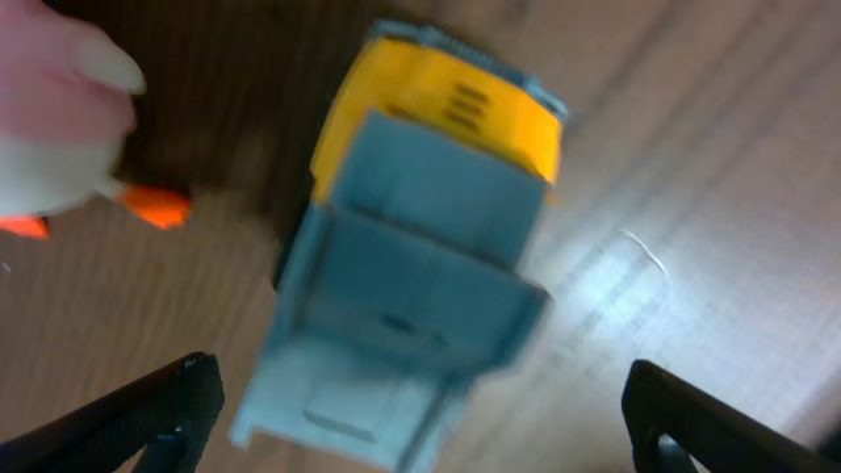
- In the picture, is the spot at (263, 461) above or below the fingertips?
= below
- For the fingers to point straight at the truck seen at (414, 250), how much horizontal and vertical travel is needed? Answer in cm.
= left 0.0, up 3.6
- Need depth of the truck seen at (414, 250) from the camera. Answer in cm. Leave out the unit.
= 7.8
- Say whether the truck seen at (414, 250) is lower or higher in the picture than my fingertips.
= higher
